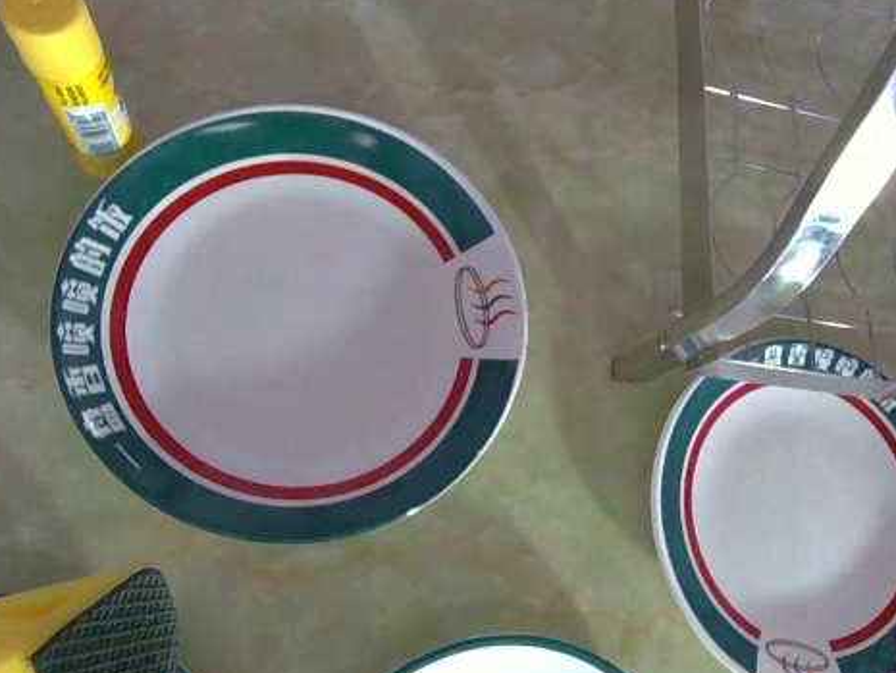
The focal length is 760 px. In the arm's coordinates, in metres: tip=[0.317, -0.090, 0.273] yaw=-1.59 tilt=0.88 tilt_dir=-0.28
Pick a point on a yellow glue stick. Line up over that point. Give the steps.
Yellow glue stick: pixel (43, 12)
Where the gripper would land: (364, 577)
Error right in the picture ≈ -0.132 m
Error up in the picture ≈ 0.177 m
Picture right, in the arm's axes = (cos(yaw), sin(yaw)) = (cos(-1.59), sin(-1.59)) = (-0.019, -1.000)
Picture up, in the arm's axes = (-sin(yaw), cos(yaw)) = (1.000, -0.019)
Move = error right · picture right + error up · picture up = -0.132 · (-0.019, -1.000) + 0.177 · (1.000, -0.019) = (0.180, 0.129) m
New position = tip + move = (0.317, -0.090) + (0.180, 0.129) = (0.497, 0.039) m
Distance to move = √(0.180² + 0.129²) = 0.221 m
Already lined up (within 0.02 m)? 0.221 ≥ 0.02, so no
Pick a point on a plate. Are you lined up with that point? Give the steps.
Plate: pixel (288, 311)
Where the gripper would land: (364, 577)
Error right in the picture ≈ -0.045 m
Error up in the picture ≈ 0.115 m
Picture right, in the arm's axes = (cos(yaw), sin(yaw)) = (cos(-1.59), sin(-1.59)) = (-0.019, -1.000)
Picture up, in the arm's axes = (-sin(yaw), cos(yaw)) = (1.000, -0.019)
Move = error right · picture right + error up · picture up = -0.045 · (-0.019, -1.000) + 0.115 · (1.000, -0.019) = (0.116, 0.043) m
New position = tip + move = (0.317, -0.090) + (0.116, 0.043) = (0.433, -0.047) m
Distance to move = √(0.116² + 0.043²) = 0.124 m
Lined up (within 0.02 m)? 0.124 ≥ 0.02, so no
